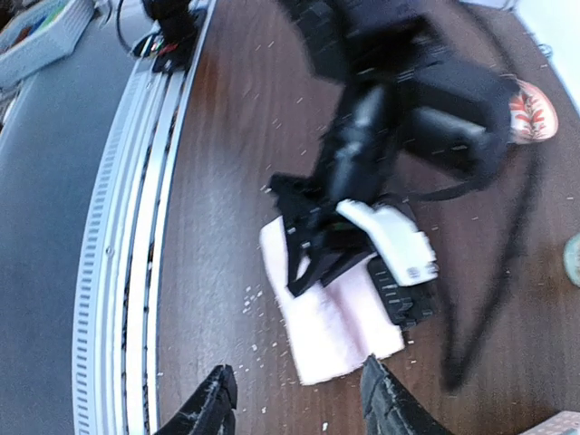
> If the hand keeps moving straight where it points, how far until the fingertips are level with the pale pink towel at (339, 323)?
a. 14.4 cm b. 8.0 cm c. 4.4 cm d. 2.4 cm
a.
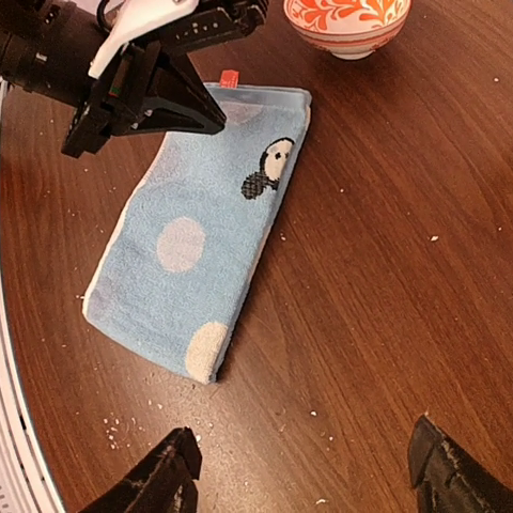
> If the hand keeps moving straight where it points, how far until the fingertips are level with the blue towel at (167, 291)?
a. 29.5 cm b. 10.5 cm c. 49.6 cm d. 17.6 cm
d.
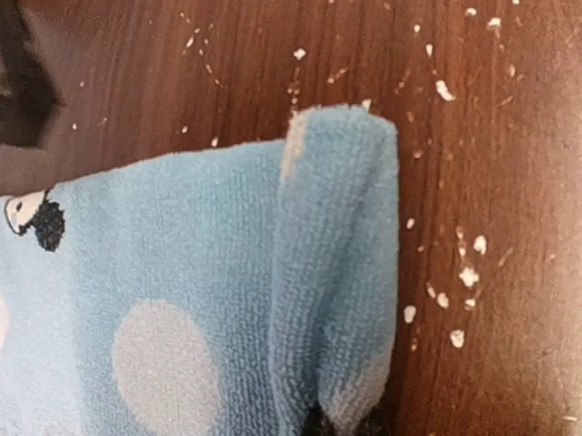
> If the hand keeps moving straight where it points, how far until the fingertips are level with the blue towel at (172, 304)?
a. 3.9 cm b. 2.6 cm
b.
